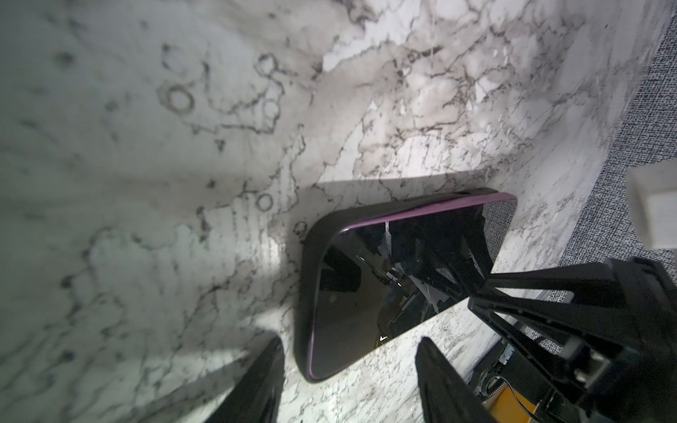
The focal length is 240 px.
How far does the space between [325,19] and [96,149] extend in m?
0.062

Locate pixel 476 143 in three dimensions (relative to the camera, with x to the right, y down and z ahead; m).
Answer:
(0.075, -0.040, 0.137)

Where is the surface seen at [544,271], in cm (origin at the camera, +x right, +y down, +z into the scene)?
(14.1, 3.7, 16.9)

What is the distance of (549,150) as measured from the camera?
0.221m

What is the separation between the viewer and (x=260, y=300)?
0.274 ft

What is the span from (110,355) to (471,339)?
0.312 meters

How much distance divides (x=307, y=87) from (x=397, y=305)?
3.77 inches

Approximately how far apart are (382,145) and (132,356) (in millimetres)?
100

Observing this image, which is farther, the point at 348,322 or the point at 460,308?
the point at 460,308

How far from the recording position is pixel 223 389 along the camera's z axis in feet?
0.283

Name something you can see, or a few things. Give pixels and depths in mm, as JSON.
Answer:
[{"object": "black phone case", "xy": [307, 263], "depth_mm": 85}]

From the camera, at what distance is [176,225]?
0.060m

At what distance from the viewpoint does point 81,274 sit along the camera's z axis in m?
0.053

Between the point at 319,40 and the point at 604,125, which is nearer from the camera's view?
the point at 319,40

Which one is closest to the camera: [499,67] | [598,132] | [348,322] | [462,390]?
[462,390]

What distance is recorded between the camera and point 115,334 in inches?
2.37

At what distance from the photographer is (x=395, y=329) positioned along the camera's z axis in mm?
124

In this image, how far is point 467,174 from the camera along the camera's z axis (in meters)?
0.143
